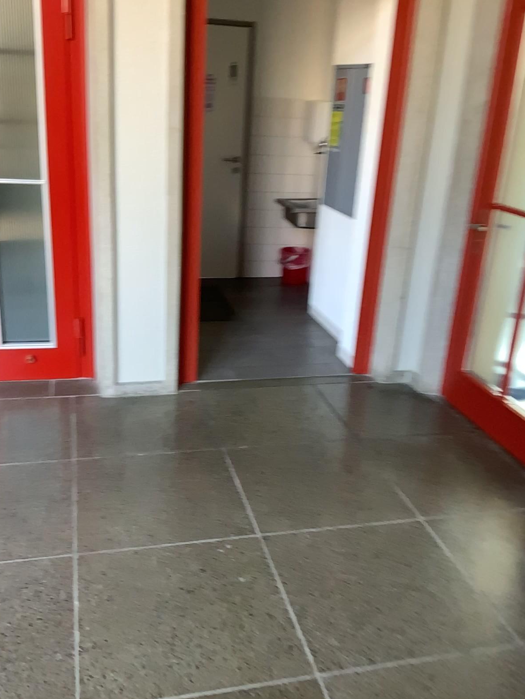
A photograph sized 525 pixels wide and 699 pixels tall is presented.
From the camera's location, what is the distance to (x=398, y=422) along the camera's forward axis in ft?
11.9

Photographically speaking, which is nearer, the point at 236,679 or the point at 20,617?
the point at 236,679

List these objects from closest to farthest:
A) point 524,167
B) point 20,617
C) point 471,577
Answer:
point 20,617
point 471,577
point 524,167

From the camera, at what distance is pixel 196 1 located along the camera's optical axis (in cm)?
325

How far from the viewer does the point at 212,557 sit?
251cm

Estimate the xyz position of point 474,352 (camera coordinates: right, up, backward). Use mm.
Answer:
(1131, -16, -3767)

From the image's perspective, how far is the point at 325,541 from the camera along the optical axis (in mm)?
2642

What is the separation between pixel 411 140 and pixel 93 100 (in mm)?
1679

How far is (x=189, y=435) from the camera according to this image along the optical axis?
3376 millimetres

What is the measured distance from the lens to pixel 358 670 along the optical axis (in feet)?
6.77

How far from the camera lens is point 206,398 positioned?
12.4ft

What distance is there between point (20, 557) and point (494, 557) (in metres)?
1.71

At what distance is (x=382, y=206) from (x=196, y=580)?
7.81 feet

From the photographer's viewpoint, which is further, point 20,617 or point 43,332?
point 43,332

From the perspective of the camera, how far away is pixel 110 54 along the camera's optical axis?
3190mm

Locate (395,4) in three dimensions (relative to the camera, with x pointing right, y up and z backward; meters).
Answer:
(0.67, 1.75, -3.60)

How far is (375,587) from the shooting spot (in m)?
2.41

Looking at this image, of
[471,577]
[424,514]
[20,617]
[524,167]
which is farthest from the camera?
[524,167]

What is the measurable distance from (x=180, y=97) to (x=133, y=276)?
898 mm

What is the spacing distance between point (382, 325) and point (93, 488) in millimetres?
1991

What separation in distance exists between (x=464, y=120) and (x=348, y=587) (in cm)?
239

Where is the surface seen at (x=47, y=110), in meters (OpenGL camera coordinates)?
(-1.06, 1.17, -3.46)

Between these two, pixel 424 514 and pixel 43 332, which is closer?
pixel 424 514
